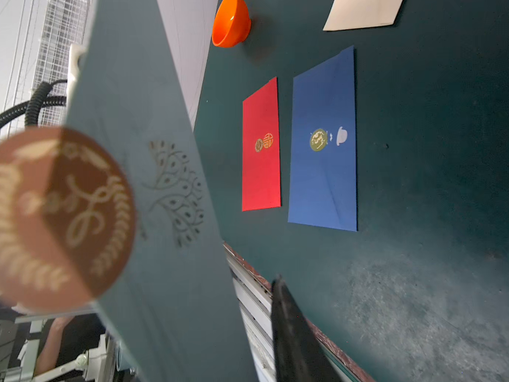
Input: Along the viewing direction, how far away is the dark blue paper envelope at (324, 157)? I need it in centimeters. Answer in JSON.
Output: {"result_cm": 33.4}
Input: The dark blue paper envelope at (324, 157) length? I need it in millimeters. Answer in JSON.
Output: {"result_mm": 216}
